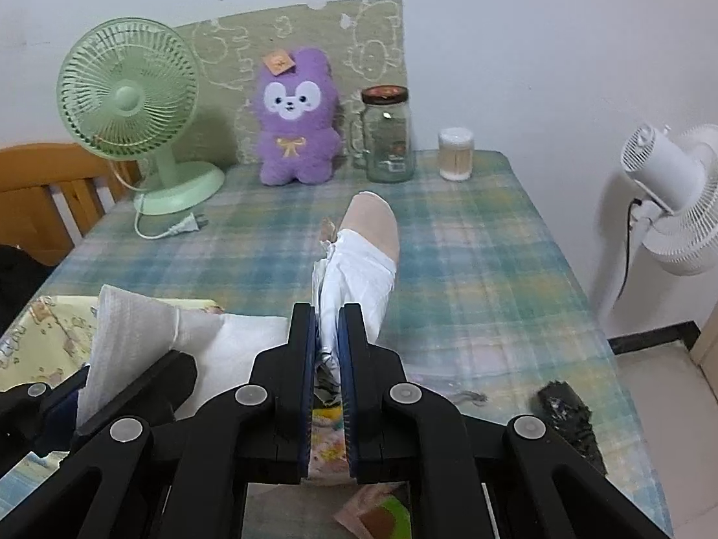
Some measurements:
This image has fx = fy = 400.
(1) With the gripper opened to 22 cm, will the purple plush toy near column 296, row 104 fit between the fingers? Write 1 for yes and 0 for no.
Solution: 1
